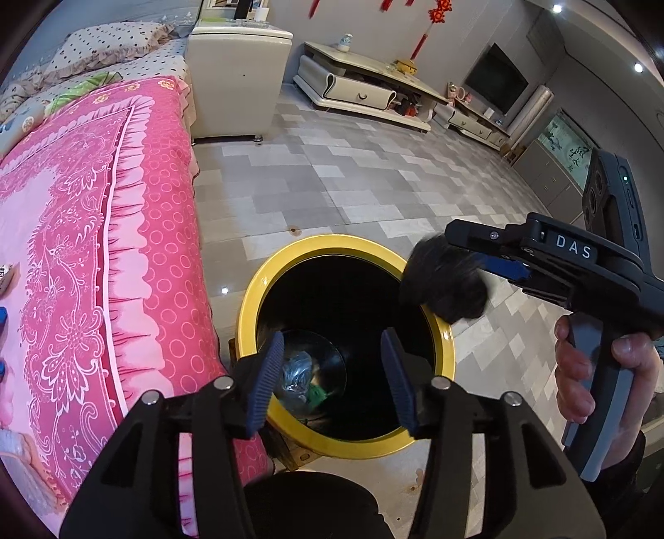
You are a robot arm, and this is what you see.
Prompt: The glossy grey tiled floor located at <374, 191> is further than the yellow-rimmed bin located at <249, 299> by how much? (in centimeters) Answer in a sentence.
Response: The glossy grey tiled floor located at <374, 191> sits 101.3 cm further back.

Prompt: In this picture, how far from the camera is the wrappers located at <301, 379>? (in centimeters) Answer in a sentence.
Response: The camera is 42.2 cm from the wrappers located at <301, 379>.

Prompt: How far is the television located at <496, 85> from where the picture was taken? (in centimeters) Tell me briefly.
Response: About 247.5 cm.

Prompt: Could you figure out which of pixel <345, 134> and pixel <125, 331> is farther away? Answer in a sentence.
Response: That would be pixel <345, 134>.

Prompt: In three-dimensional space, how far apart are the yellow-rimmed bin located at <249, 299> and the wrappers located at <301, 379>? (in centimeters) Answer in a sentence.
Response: It comes to 24.7 cm.

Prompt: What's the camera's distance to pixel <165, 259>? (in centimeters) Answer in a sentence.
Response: I'd estimate 20.3 cm.

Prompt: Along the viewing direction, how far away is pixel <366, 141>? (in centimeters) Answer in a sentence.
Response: That's 157.7 cm.

